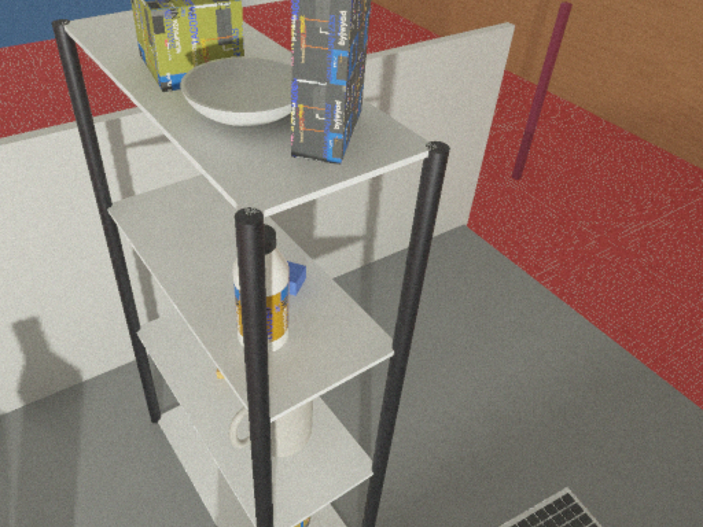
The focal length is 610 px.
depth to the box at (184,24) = 48.8 cm
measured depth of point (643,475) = 108.2 cm
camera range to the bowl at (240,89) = 51.7 cm
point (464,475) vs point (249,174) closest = point (249,174)
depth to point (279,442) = 76.4 cm
